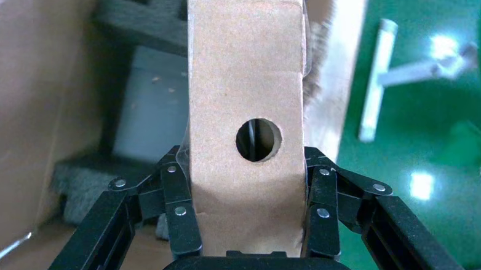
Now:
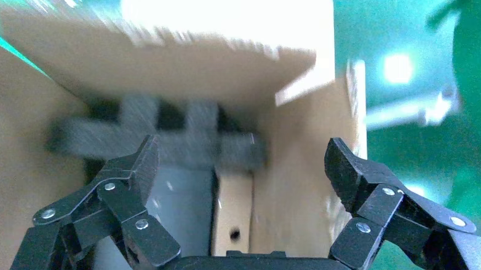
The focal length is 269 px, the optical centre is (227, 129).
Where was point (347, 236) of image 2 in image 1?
on the gripper
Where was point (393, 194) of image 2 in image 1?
on the gripper
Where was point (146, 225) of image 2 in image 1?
on the gripper
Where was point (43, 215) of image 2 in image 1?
on the gripper
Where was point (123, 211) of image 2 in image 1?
on the gripper
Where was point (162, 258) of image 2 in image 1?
on the gripper
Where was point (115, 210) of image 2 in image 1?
on the gripper
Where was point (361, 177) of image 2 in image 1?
on the gripper
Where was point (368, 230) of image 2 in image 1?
on the gripper
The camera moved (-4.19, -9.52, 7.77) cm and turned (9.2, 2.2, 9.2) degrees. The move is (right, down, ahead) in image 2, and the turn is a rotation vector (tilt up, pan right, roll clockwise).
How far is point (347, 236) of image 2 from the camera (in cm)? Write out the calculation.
Match in image 1: it moves with the camera, so can't triangulate
Depth ≈ 8.0 cm
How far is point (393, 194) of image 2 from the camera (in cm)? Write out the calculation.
Match in image 1: it moves with the camera, so can't triangulate
Depth ≈ 10.0 cm
